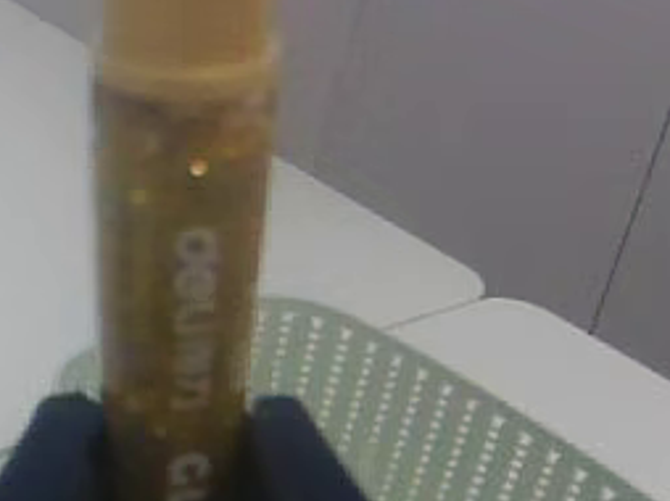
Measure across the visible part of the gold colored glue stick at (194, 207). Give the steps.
Physical span ≈ 1.3 cm
Edge pixels: (95, 205), (264, 210)
Apparent span = √((264 − 95)² + (210 − 205)²) = 169 px
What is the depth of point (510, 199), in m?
1.377
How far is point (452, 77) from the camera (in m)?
1.411
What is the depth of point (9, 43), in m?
1.021
